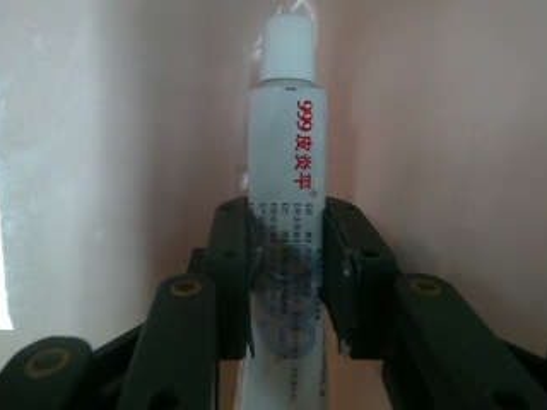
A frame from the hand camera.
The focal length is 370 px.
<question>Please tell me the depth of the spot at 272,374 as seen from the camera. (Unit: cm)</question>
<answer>9.6 cm.</answer>
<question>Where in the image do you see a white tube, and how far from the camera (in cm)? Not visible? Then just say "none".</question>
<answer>286,161, 9.5 cm</answer>
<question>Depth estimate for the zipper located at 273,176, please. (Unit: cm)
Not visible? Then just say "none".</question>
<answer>none</answer>
